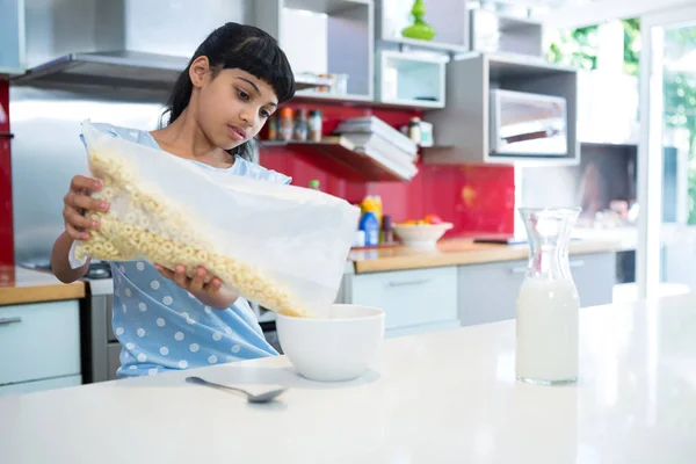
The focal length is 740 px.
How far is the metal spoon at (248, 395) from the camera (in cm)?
90.5
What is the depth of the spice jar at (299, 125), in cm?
309.8
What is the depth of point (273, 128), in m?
3.031
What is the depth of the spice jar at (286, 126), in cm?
304.1
